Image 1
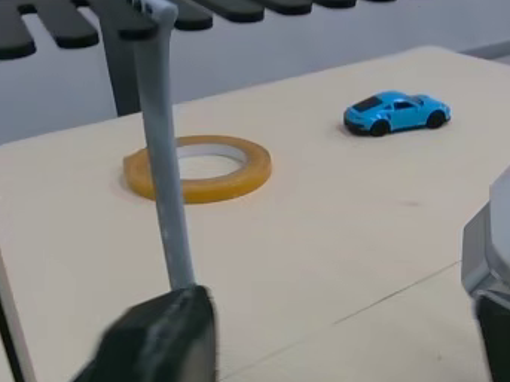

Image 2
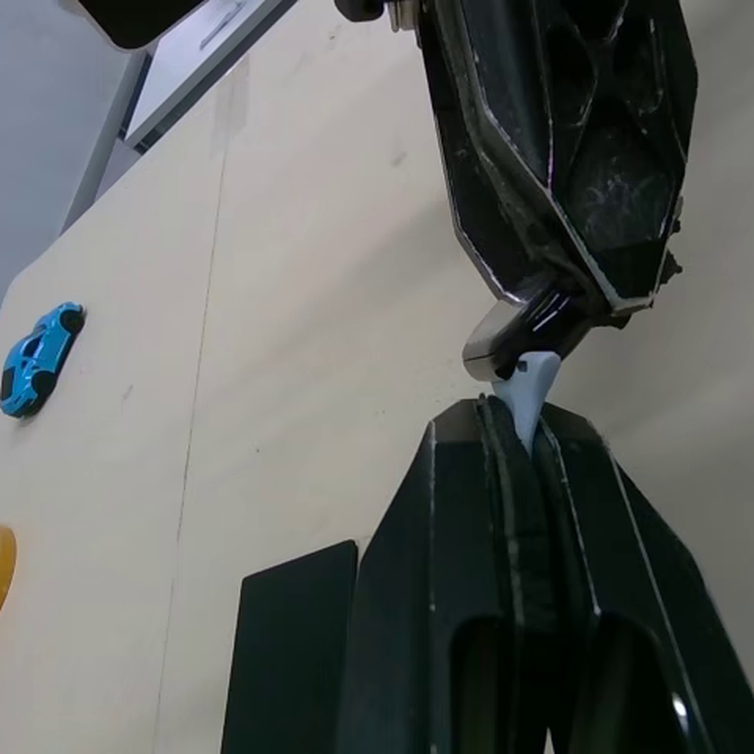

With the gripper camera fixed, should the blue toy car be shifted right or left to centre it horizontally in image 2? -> right
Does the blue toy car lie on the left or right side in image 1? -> right
